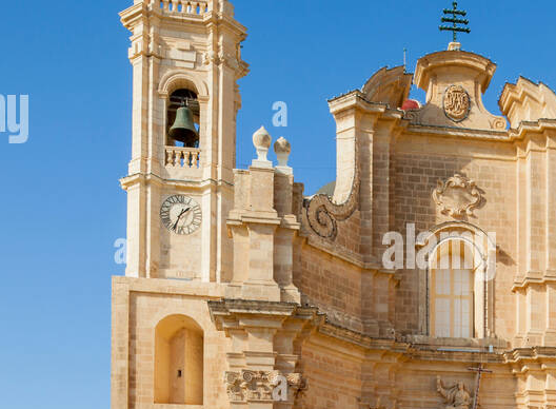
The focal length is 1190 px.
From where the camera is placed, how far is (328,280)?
29281mm

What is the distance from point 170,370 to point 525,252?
9.90 metres

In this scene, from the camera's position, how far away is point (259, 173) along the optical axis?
27609mm

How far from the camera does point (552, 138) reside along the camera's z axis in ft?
103

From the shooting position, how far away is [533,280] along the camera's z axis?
30.7 meters

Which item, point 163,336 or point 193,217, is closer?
point 163,336

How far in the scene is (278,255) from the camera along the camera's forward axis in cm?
2745

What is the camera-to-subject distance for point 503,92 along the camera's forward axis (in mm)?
33099

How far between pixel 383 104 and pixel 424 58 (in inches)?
91.7

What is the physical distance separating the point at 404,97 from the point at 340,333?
7621 millimetres

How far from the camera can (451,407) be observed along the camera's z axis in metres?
30.1

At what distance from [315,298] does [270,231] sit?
2.41m

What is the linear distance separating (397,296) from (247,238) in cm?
573

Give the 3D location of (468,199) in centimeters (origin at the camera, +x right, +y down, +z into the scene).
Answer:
(507, -15, 3161)

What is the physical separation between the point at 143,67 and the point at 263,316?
747 inches

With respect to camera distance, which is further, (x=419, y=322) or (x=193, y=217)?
(x=193, y=217)

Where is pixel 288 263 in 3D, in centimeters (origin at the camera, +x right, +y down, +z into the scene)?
(23, 133, 2734)

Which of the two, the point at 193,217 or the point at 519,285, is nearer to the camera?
the point at 519,285

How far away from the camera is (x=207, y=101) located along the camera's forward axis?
43.7 metres

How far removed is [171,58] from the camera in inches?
1721

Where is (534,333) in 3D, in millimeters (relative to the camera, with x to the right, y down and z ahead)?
(6679, 3350, 30443)
